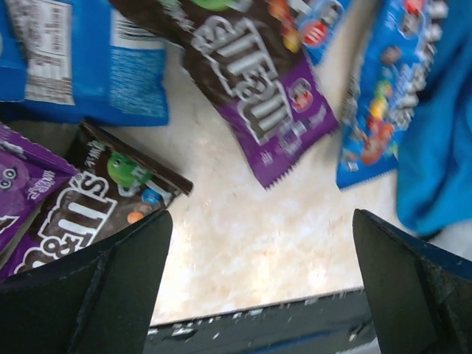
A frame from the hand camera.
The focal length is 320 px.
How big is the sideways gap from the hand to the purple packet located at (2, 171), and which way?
left by 10.3 cm

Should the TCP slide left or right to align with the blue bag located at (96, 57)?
left

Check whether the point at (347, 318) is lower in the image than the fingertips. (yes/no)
yes

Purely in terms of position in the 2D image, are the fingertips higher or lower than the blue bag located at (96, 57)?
lower

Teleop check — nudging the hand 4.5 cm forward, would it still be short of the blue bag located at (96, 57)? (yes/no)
no

